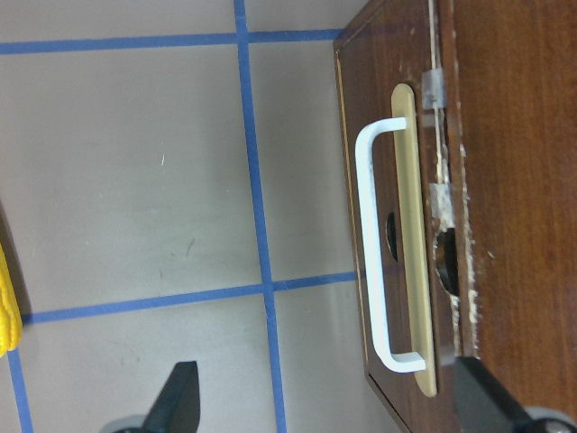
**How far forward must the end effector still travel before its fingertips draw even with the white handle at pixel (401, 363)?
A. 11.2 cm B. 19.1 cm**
A. 11.2 cm

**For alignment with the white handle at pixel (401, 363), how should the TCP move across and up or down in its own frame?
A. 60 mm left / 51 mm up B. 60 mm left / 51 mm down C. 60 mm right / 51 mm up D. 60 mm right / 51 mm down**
D. 60 mm right / 51 mm down

